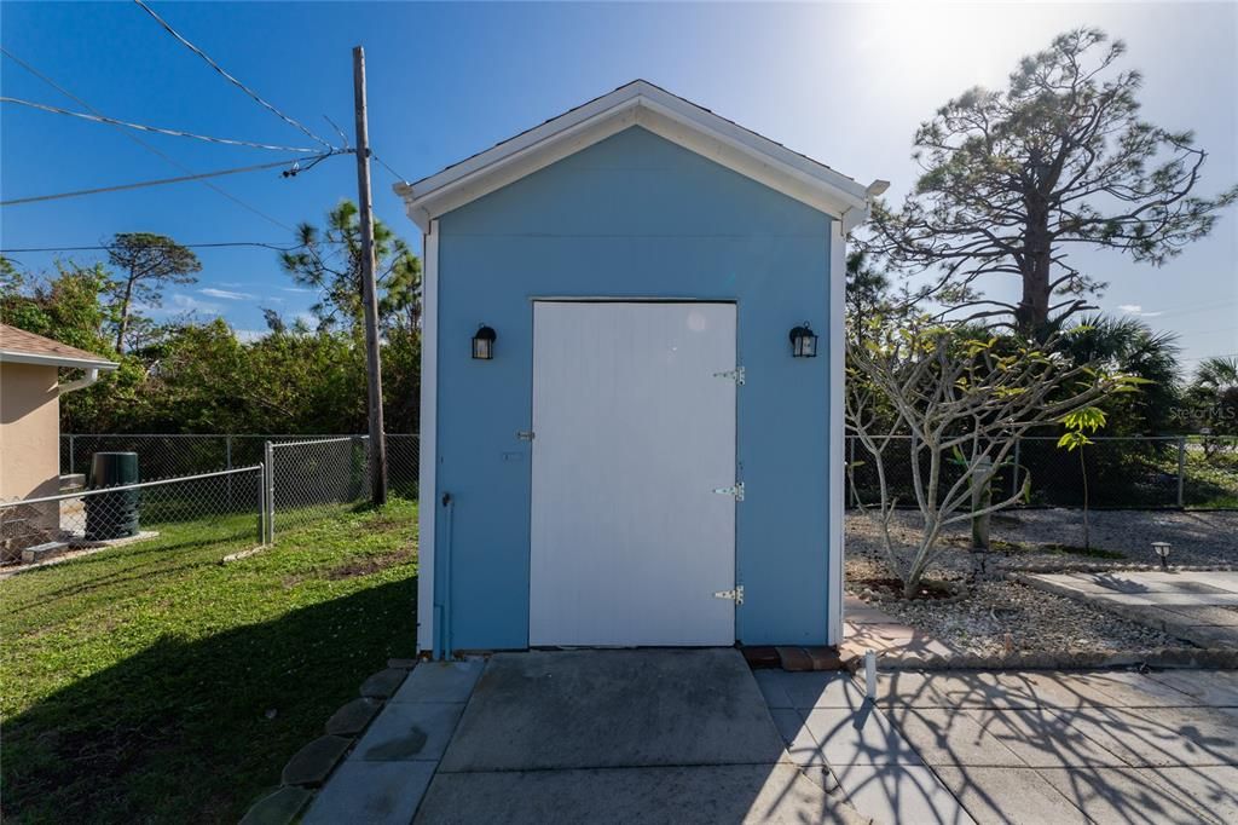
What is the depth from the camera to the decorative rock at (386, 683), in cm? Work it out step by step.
Edges: (360, 695), (407, 670)
Real span across the line of sight: about 32.0 cm
Span in the image = sqrt((407 - 360)^2 + (695 - 670)^2) = 53 px
Focal length: about 490 px
Depth = focal length * real span / span in the image = 490 * 32.0 / 53 = 295.8 cm
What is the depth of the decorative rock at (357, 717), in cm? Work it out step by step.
Edges: (325, 733), (382, 701)
Real span across the line of sight: about 34.6 cm
Span in the image = sqrt((382 - 325)^2 + (733 - 701)^2) = 65 px
Depth = focal length * real span / span in the image = 490 * 34.6 / 65 = 260.8 cm
